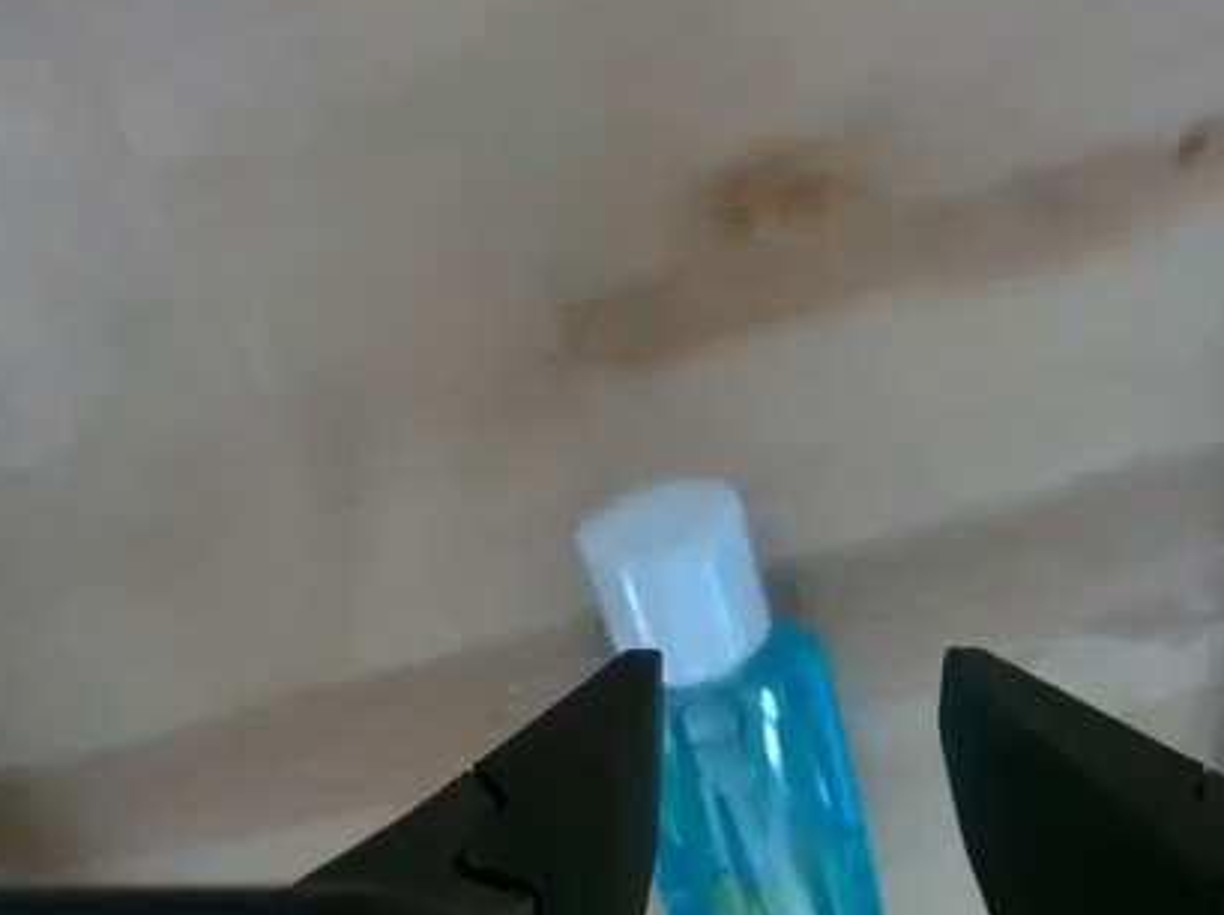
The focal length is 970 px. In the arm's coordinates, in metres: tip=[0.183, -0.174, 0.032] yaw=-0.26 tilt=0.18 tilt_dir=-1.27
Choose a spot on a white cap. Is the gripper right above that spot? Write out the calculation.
White cap: pixel (683, 584)
Going straight down, the gripper lands at: (759, 543)
Offset right in the image ~ -0.011 m
Offset up in the image ~ -0.002 m
Image right, in the arm's axes = (cos(yaw), sin(yaw)) = (cos(-0.26), sin(-0.26)) = (0.966, -0.257)
Image up, in the arm's axes = (-sin(yaw), cos(yaw)) = (0.257, 0.966)
Move = offset right * image right + offset up * image up = -0.011 * (0.966, -0.257) + (-0.002) * (0.257, 0.966) = (-0.011, 0.001) m
New position = tip + move = (0.183, -0.174) + (-0.011, 0.001) = (0.172, -0.173) m
Length of the move = sqrt((-0.011)**2 + 0.001**2) = 0.011 m
Lined up (within 0.02 m)? 0.011 < 0.02, so yes
